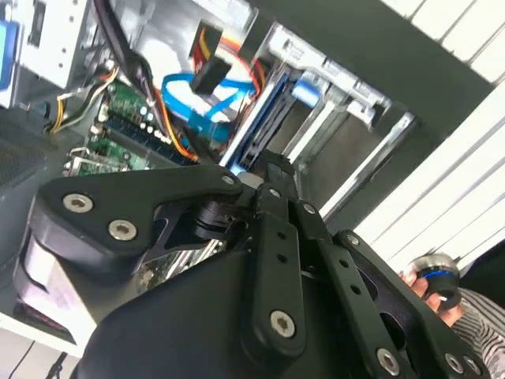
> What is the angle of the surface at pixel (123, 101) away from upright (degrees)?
84°
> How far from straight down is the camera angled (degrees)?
30°
